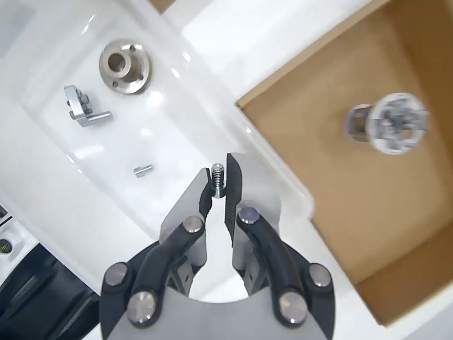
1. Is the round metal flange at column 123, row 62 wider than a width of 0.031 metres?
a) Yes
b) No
a) Yes
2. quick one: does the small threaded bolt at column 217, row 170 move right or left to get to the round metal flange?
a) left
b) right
a) left
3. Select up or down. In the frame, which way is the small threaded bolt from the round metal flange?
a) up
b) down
b) down
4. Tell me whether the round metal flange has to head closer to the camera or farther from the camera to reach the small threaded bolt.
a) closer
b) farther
a) closer
